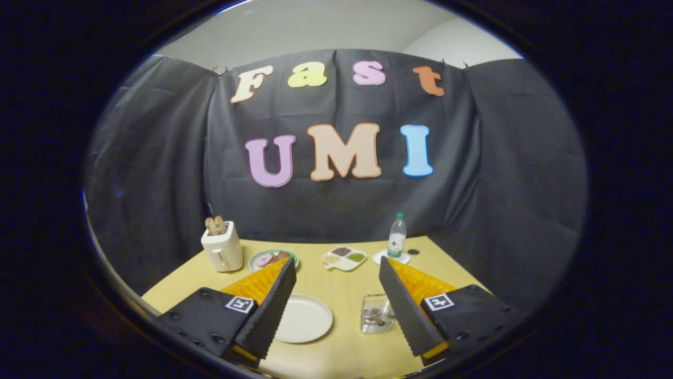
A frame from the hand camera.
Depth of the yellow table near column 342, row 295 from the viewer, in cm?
I'd estimate 44.7 centimeters.
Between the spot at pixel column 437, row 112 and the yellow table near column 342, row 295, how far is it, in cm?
I get 102.9 centimeters.
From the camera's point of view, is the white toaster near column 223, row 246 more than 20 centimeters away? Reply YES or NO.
YES.
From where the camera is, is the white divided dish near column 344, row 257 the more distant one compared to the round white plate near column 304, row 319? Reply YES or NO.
YES.
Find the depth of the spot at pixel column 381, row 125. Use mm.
I'd say 741 millimeters.
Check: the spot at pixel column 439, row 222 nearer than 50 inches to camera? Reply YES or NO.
YES.
